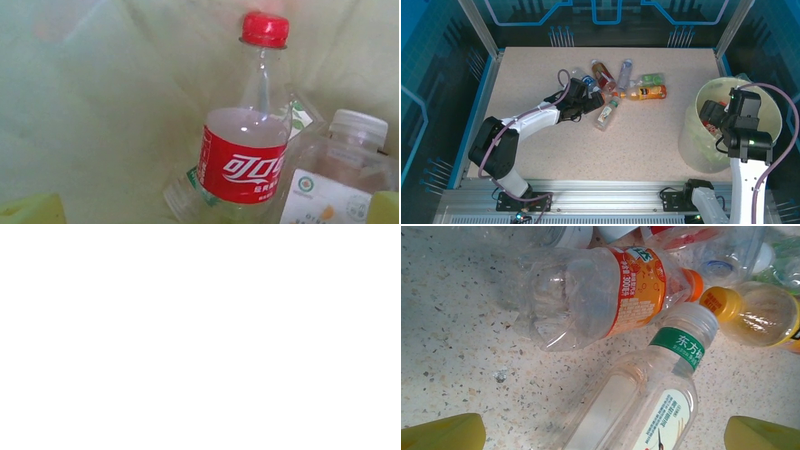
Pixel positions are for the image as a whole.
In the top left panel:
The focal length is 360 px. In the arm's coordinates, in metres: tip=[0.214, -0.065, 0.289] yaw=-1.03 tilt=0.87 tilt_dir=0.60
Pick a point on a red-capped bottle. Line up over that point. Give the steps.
Red-capped bottle: pixel (246, 161)
Going straight down, the gripper lands at: (232, 222)
Error right in the image ≈ 0.011 m
Error up in the image ≈ 0.036 m
Image right, in the arm's axes = (cos(yaw), sin(yaw)) = (cos(-1.03), sin(-1.03)) = (0.515, -0.857)
Image up, in the arm's axes = (-sin(yaw), cos(yaw)) = (0.857, 0.515)
Move = error right * image right + error up * image up = 0.011 * (0.515, -0.857) + 0.036 * (0.857, 0.515) = (0.037, 0.009) m
Goal = tip + move = (0.214, -0.065) + (0.037, 0.009) = (0.251, -0.056) m
Distance to move = sqrt(0.037^2 + 0.009^2) = 0.038 m
Lined up to begin with (within 0.02 m)? 0.038 >= 0.02, so no
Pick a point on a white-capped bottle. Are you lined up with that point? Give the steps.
White-capped bottle: pixel (344, 197)
Going straight down, the gripper lands at: (232, 222)
Error right in the image ≈ 0.079 m
Error up in the image ≈ 0.015 m
Image right, in the arm's axes = (cos(yaw), sin(yaw)) = (cos(-1.03), sin(-1.03)) = (0.515, -0.857)
Image up, in the arm's axes = (-sin(yaw), cos(yaw)) = (0.857, 0.515)
Move = error right * image right + error up * image up = 0.079 * (0.515, -0.857) + 0.015 * (0.857, 0.515) = (0.054, -0.060) m
Goal = tip + move = (0.214, -0.065) + (0.054, -0.060) = (0.268, -0.125) m
Distance to move = sqrt(0.054^2 + (-0.060)^2) = 0.081 m
Lined up (within 0.02 m)? 0.081 >= 0.02, so no
